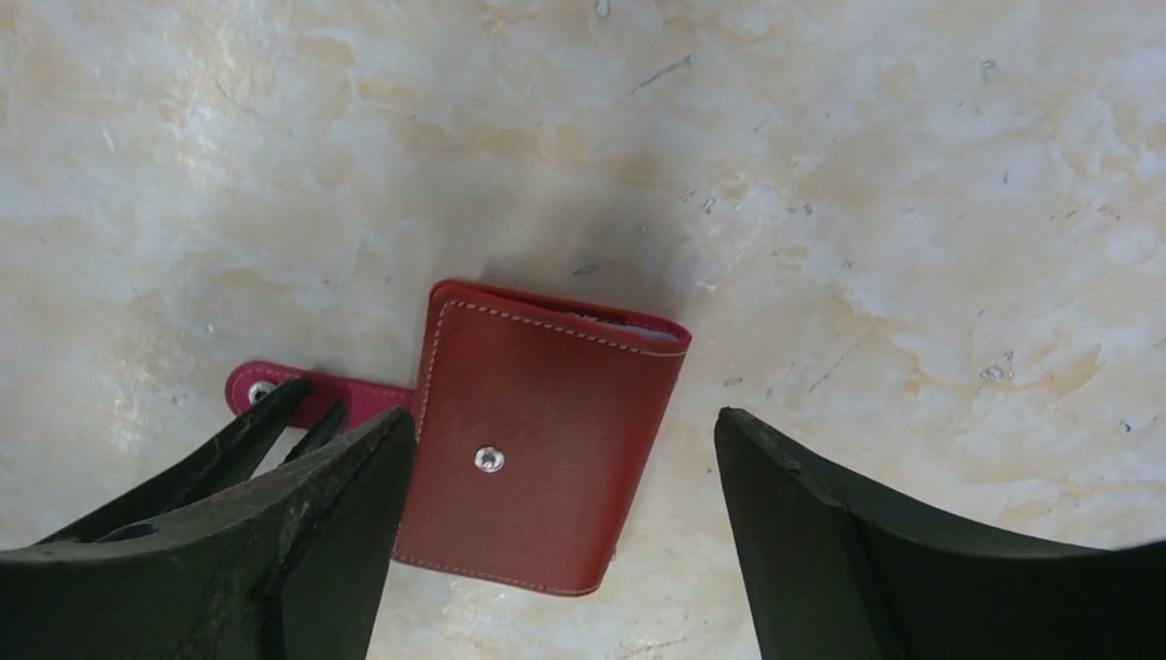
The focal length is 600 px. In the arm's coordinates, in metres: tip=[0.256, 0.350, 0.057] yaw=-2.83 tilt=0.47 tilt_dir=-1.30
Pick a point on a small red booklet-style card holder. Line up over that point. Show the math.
Small red booklet-style card holder: pixel (547, 371)
Spot straight below the gripper: (567, 381)
Gap right in the picture ≈ -0.005 m
Gap up in the picture ≈ 0.003 m
Picture right, in the arm's axes = (cos(yaw), sin(yaw)) = (cos(-2.83), sin(-2.83)) = (-0.952, -0.307)
Picture up, in the arm's axes = (-sin(yaw), cos(yaw)) = (0.307, -0.952)
Move = gap right × picture right + gap up × picture up = -0.005 × (-0.952, -0.307) + 0.003 × (0.307, -0.952) = (0.006, -0.001) m
New position = tip + move = (0.256, 0.350) + (0.006, -0.001) = (0.262, 0.349) m
Length of the move = √(0.006² + (-0.001)²) = 0.006 m
Lined up already (within 0.02 m)? 0.006 < 0.02, so yes
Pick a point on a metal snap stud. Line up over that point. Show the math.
Metal snap stud: pixel (487, 459)
Spot straight below the gripper: (567, 381)
Gap right in the picture ≈ -0.025 m
Gap up in the picture ≈ -0.028 m
Picture right, in the arm's axes = (cos(yaw), sin(yaw)) = (cos(-2.83), sin(-2.83)) = (-0.952, -0.307)
Picture up, in the arm's axes = (-sin(yaw), cos(yaw)) = (0.307, -0.952)
Move = gap right × picture right + gap up × picture up = -0.025 × (-0.952, -0.307) + (-0.028) × (0.307, -0.952) = (0.015, 0.034) m
New position = tip + move = (0.256, 0.350) + (0.015, 0.034) = (0.271, 0.384) m
Length of the move = √(0.015² + 0.034²) = 0.037 m
Lined up already (within 0.02 m)? 0.037 ≥ 0.02, so no
